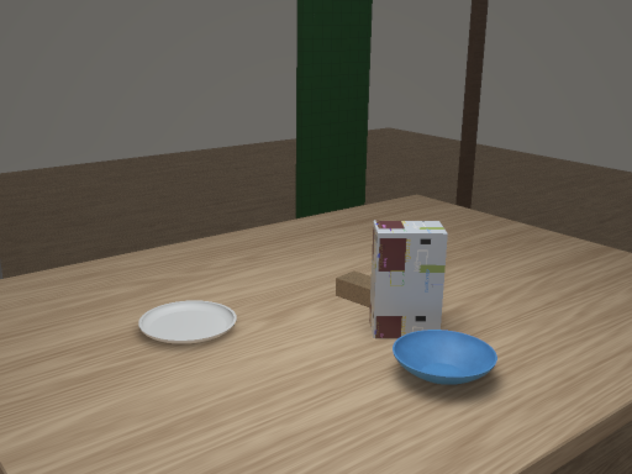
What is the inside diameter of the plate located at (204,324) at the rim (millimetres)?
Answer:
124
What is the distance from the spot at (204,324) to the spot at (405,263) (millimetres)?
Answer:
290
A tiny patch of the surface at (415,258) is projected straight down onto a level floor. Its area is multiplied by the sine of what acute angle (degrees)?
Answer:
0
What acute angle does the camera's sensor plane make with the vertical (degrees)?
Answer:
18
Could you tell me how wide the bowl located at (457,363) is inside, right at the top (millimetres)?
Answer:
118
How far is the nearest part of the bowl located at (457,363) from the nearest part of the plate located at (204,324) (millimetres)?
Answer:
224
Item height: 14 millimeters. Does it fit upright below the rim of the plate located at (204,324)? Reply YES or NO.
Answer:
NO.
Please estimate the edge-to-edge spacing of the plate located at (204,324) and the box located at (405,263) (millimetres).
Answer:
186
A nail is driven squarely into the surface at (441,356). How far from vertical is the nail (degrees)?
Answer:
30
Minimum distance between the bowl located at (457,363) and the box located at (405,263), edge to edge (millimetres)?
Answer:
38
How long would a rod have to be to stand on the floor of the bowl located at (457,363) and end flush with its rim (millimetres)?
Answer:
28
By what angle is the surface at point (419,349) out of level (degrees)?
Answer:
36
